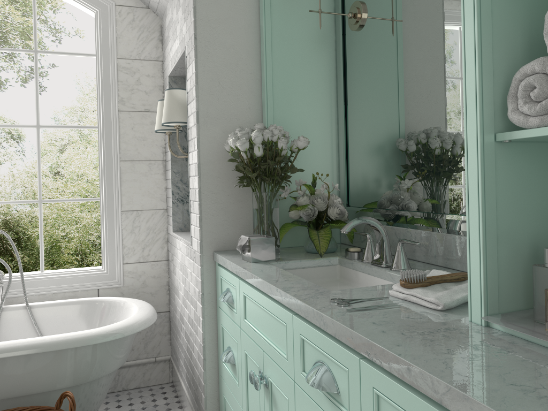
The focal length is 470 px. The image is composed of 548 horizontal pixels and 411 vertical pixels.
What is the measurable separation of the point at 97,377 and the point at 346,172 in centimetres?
172

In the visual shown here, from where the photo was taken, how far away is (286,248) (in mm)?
2530

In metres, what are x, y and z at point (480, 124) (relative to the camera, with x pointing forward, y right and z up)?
(1.11, 0.48, 0.14)

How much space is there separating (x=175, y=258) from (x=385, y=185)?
165 cm

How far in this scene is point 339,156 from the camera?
264 centimetres

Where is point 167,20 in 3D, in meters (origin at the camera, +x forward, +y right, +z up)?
(3.30, -0.74, 1.15)

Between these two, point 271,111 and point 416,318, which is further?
point 271,111

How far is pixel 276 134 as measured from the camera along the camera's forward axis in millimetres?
2210

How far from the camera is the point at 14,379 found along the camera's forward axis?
2302 mm

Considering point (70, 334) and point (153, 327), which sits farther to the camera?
point (153, 327)

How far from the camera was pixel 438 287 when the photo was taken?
1.40 metres

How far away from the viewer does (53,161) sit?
794 cm

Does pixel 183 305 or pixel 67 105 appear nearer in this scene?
pixel 183 305

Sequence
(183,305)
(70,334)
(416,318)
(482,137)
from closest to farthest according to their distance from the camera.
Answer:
(482,137) < (416,318) < (70,334) < (183,305)

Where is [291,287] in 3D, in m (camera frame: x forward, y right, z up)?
(1.58, 0.06, -0.34)

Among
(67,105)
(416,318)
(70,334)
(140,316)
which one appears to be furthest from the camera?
(67,105)

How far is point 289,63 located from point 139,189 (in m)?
1.59

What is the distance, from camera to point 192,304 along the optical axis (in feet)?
8.75

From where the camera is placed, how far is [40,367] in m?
2.34

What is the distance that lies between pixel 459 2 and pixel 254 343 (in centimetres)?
151

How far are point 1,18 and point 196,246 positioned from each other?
23.6ft

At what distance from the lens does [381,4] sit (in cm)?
224

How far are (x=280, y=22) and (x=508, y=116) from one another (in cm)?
170
